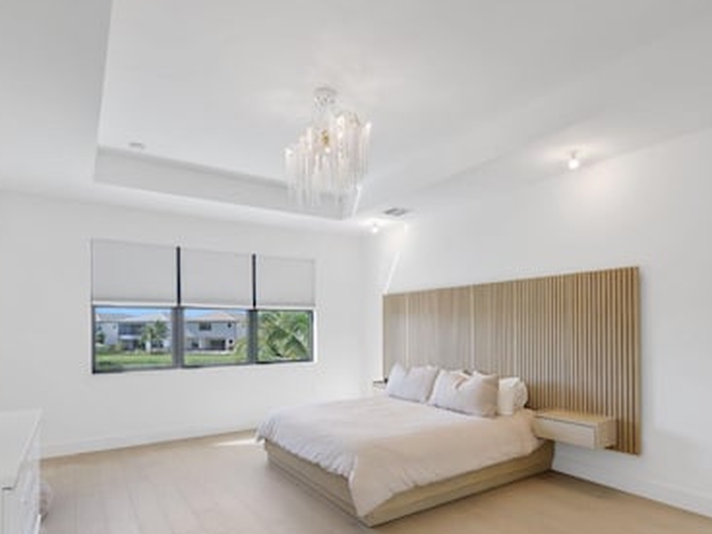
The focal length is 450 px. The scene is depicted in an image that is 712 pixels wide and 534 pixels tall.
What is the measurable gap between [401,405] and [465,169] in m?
2.33

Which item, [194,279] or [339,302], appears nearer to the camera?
[194,279]

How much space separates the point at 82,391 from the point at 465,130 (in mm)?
4561

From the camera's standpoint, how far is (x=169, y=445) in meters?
4.92

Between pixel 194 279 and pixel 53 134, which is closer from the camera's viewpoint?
pixel 53 134

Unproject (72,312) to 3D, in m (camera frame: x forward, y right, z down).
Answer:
(4.87, -2.89, 0.52)

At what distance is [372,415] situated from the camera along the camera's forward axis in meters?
3.95

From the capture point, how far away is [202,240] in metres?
5.62

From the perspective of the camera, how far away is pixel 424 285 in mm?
5591

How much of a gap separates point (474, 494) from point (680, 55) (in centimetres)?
316

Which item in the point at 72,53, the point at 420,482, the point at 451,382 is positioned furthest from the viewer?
the point at 451,382

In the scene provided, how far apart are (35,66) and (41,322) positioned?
305cm

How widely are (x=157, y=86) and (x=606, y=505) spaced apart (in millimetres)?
4280

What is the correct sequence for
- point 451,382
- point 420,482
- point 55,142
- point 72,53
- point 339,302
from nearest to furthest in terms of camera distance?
1. point 72,53
2. point 420,482
3. point 55,142
4. point 451,382
5. point 339,302

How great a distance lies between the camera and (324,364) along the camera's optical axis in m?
6.32

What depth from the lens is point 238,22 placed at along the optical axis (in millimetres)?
2571

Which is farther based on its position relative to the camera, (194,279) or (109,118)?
(194,279)

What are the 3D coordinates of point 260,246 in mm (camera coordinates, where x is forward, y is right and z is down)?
(5996, -1188, -207)

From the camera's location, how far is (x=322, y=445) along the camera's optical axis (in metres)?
3.22

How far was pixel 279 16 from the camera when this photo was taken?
2.52 meters

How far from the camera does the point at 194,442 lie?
508 cm

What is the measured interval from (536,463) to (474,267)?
210cm

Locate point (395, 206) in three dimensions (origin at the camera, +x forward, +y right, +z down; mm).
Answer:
(5108, 471, -631)
